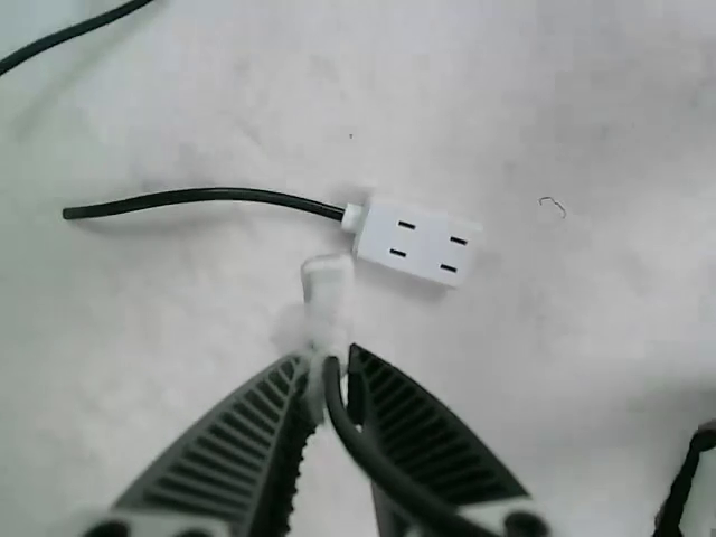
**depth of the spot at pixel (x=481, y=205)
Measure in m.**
0.216

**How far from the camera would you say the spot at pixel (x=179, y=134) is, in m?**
0.211

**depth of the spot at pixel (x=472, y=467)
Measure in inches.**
3.6

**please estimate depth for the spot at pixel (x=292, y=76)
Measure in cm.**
20.2

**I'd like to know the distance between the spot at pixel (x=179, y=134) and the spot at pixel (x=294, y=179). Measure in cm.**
5.1

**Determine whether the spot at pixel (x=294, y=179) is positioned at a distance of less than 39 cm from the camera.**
yes

